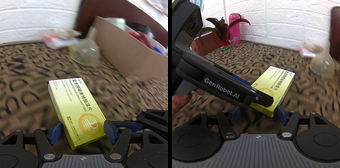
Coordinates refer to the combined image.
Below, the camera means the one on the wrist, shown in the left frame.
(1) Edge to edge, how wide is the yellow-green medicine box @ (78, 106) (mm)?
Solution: 61
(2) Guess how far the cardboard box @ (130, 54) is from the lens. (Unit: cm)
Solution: 27.1
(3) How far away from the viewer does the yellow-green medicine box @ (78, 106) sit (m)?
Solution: 0.157
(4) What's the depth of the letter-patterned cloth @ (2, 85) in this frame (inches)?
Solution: 7.0
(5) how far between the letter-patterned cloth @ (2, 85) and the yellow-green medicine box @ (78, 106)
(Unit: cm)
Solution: 15.5
